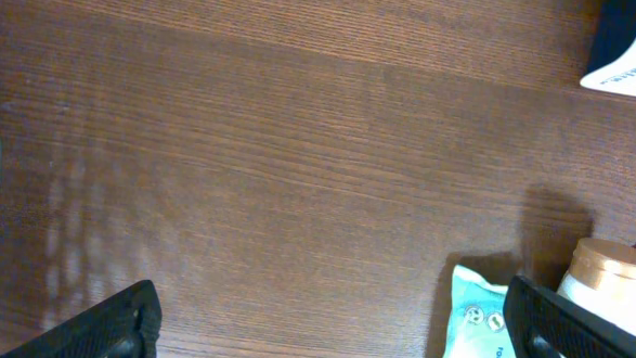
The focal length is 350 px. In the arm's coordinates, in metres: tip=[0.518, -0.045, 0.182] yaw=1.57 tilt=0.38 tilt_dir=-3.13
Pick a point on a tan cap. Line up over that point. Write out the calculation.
Tan cap: pixel (619, 270)
Where the gripper would land: (334, 197)
Gap right in the image ≈ 0.196 m
Gap up in the image ≈ -0.041 m
Image right, in the arm's axes = (cos(yaw), sin(yaw)) = (cos(1.57), sin(1.57)) = (0.001, 1.000)
Image up, in the arm's axes = (-sin(yaw), cos(yaw)) = (-1.000, 0.001)
Move = gap right × image right + gap up × image up = 0.196 × (0.001, 1.000) + (-0.041) × (-1.000, 0.001) = (0.041, 0.196) m
Target = tip + move = (0.518, -0.045) + (0.041, 0.196) = (0.559, 0.151) m
Distance to move = √(0.041² + 0.196²) = 0.200 m
Lined up already (within 0.02 m)? 0.200 ≥ 0.02, so no
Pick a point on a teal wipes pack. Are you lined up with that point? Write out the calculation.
Teal wipes pack: pixel (479, 348)
Where the gripper would land: (334, 197)
Gap right in the image ≈ 0.111 m
Gap up in the image ≈ -0.109 m
Image right, in the arm's axes = (cos(yaw), sin(yaw)) = (cos(1.57), sin(1.57)) = (0.001, 1.000)
Image up, in the arm's axes = (-sin(yaw), cos(yaw)) = (-1.000, 0.001)
Move = gap right × image right + gap up × image up = 0.111 × (0.001, 1.000) + (-0.109) × (-1.000, 0.001) = (0.109, 0.111) m
Target = tip + move = (0.518, -0.045) + (0.109, 0.111) = (0.627, 0.066) m
Distance to move = √(0.109² + 0.111²) = 0.156 m
Lined up (within 0.02 m)? 0.156 ≥ 0.02, so no
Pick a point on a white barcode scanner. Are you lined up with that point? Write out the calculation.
White barcode scanner: pixel (633, 68)
Where the gripper would land: (334, 197)
Gap right in the image ≈ 0.194 m
Gap up in the image ≈ 0.094 m
Image right, in the arm's axes = (cos(yaw), sin(yaw)) = (cos(1.57), sin(1.57)) = (0.001, 1.000)
Image up, in the arm's axes = (-sin(yaw), cos(yaw)) = (-1.000, 0.001)
Move = gap right × image right + gap up × image up = 0.194 × (0.001, 1.000) + 0.094 × (-1.000, 0.001) = (-0.094, 0.194) m
Target = tip + move = (0.518, -0.045) + (-0.094, 0.194) = (0.424, 0.149) m
Distance to move = √((-0.094)² + 0.194²) = 0.216 m
Lined up (within 0.02 m)? 0.216 ≥ 0.02, so no
